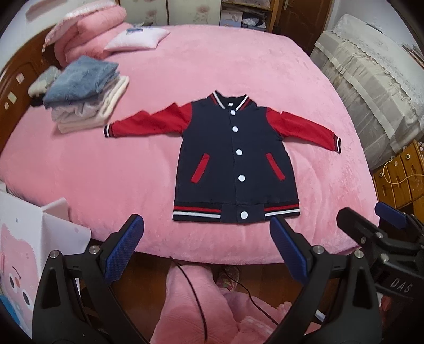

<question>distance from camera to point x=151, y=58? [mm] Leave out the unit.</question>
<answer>843</answer>
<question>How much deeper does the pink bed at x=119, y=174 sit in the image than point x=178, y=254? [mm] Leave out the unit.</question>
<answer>62</answer>
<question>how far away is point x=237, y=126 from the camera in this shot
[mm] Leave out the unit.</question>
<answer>562</answer>
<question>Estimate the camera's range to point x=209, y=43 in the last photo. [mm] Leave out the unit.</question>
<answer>982</answer>
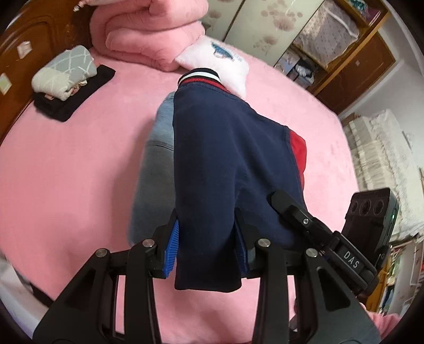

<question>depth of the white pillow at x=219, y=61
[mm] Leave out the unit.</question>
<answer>740</answer>
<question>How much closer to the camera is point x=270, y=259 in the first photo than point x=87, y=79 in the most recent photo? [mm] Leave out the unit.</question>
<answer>78</answer>
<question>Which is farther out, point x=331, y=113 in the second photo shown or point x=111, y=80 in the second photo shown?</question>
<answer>point x=331, y=113 in the second photo shown</answer>
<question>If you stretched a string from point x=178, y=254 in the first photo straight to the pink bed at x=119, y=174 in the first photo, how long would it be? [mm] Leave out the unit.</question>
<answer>309</answer>
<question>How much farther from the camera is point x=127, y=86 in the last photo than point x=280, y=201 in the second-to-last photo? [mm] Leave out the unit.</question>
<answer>141</answer>
